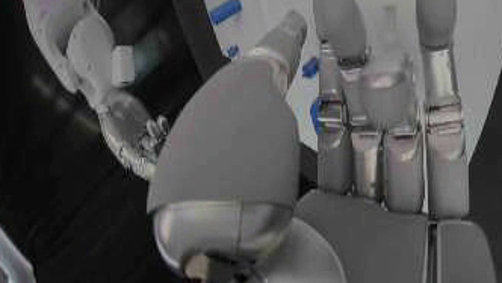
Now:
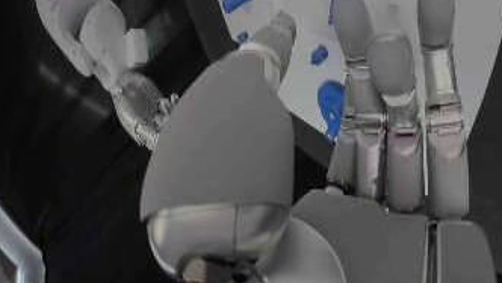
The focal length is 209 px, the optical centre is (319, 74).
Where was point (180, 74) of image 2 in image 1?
[173, 92]
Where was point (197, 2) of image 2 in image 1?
[189, 17]
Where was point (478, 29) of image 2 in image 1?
[483, 28]
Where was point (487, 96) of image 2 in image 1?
[494, 101]
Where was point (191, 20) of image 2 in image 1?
[183, 36]
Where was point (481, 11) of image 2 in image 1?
[485, 7]
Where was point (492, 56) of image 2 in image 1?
[498, 57]
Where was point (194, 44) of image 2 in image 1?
[186, 61]
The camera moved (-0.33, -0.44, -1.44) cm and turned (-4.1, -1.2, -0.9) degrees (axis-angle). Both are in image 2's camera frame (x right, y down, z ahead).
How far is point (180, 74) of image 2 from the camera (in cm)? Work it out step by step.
Match in image 1: (173, 92)
Lens distortion: too large to triangulate
Depth by eye ≈ 66.7 cm
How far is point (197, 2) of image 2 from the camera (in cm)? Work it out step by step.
Match in image 1: (189, 17)
Lens distortion: too large to triangulate
Depth by eye ≈ 48.1 cm
